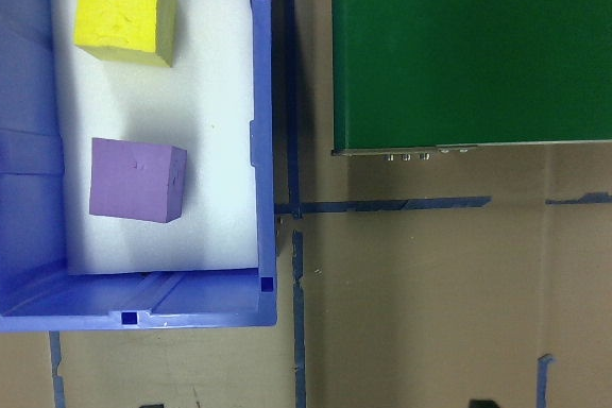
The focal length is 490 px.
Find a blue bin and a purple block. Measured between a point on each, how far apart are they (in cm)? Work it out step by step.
Blue bin: pixel (32, 294), depth: about 37.7 cm
Purple block: pixel (138, 177), depth: about 37.1 cm
Difference in the image plane: about 12.2 cm
Depth difference = 37.7 - 37.1 = 0.6 cm
Straight-line distance = sqrt(difference in the image plane^2 + depth difference^2) = sqrt(12.2^2 + 0.6^2) = 12.2 cm
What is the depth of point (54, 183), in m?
0.418
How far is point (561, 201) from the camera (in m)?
0.460
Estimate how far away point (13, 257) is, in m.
0.356
